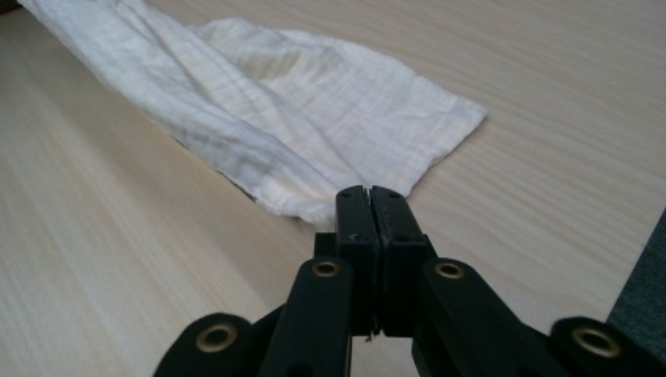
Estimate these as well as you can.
From the viewpoint of this photo, the point at (x=561, y=228) is 7.0 in away.
From where the picture was taken, the point at (x=644, y=170) is about 7.8 in away.
Depth-wise, of the point at (x=112, y=55) and the point at (x=129, y=176), the nearer is the point at (x=112, y=55).
Of the point at (x=531, y=186) and the point at (x=91, y=79), the one farther from the camera is the point at (x=91, y=79).
The z-distance from the camera to the point at (x=286, y=40) is 11.0 in.
